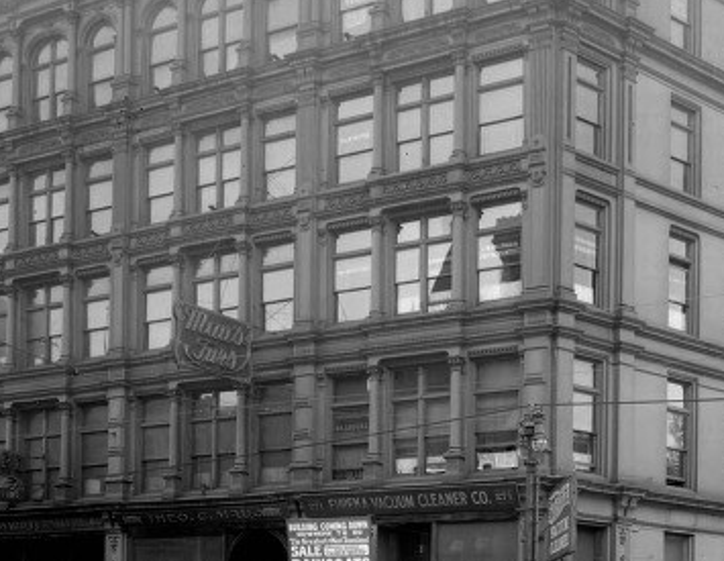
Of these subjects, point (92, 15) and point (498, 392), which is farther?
point (92, 15)

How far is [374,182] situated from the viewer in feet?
133

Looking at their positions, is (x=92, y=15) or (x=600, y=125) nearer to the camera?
(x=600, y=125)

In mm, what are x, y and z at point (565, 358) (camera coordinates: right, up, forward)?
(4350, -1650, 37790)

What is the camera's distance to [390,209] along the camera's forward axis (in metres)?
40.3

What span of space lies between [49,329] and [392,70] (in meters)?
13.1

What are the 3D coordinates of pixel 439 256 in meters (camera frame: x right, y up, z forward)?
(1.74, 0.55, 39.61)

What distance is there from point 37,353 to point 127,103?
7.48 m

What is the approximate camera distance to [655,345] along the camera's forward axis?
134 feet

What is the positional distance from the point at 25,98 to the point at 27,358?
708 centimetres

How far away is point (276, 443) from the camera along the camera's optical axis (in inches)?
1667

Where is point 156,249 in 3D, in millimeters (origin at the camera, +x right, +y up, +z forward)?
(-5236, 779, 44887)

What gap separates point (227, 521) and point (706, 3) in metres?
17.1

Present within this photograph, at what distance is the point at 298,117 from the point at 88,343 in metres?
9.22

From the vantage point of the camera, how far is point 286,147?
4265 centimetres

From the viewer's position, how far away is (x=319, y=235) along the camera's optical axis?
4145cm

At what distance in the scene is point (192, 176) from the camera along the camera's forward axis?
4439 cm

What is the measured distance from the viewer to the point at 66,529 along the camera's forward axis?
46487 millimetres

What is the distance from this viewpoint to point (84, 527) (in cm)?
4598

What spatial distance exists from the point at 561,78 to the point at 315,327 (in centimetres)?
835
